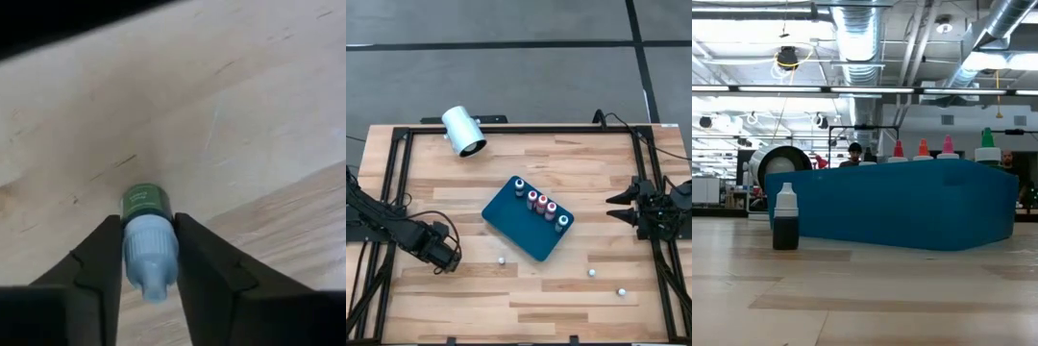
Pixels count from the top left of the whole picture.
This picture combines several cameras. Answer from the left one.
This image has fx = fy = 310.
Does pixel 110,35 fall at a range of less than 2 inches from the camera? no
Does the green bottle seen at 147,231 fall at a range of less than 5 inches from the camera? yes
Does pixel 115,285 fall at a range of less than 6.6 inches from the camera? yes
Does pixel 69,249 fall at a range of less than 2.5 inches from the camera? no
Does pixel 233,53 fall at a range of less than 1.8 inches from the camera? no
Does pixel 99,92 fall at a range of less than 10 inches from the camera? yes
